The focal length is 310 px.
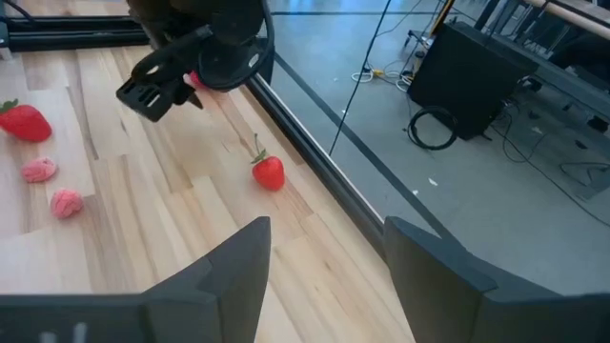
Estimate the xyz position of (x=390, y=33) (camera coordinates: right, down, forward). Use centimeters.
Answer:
(93.6, -147.4, 326.0)

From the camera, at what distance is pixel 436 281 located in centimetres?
7.4

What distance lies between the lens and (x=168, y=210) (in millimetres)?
342

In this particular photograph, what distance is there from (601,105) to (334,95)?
1.570 meters

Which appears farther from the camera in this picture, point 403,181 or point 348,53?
point 348,53

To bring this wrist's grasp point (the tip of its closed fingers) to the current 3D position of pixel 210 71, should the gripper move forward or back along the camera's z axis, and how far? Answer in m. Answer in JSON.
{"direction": "forward", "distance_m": 0.200}

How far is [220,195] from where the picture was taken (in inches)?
14.60

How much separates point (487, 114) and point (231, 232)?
217.6 centimetres

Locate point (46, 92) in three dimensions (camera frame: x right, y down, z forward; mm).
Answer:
(-349, -109, 418)

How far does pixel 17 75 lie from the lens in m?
0.428

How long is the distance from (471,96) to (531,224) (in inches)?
34.48

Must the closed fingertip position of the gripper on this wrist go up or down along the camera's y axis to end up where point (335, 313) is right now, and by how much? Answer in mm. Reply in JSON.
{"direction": "down", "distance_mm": 122}

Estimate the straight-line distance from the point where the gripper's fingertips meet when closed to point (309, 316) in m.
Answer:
0.226

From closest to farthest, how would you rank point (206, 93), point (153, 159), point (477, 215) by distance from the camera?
point (153, 159), point (206, 93), point (477, 215)

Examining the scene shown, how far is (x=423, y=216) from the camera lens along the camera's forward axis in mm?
1611

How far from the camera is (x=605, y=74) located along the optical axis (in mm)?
1929

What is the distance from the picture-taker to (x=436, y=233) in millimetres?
1557

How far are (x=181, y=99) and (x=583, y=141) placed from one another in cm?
270.5

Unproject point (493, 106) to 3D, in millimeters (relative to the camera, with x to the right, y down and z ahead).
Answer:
(1231, -429, 1975)

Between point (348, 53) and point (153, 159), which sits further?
point (348, 53)

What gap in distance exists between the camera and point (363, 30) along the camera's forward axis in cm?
315.7

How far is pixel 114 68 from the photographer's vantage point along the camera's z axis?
488mm

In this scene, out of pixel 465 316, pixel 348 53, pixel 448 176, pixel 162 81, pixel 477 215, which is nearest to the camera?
pixel 465 316

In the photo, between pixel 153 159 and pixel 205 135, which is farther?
pixel 205 135

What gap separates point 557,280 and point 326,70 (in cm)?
193.8

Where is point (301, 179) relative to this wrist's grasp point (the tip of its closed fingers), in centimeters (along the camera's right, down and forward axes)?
(-1.1, -0.9, 30.8)

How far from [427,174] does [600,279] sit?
1008 mm
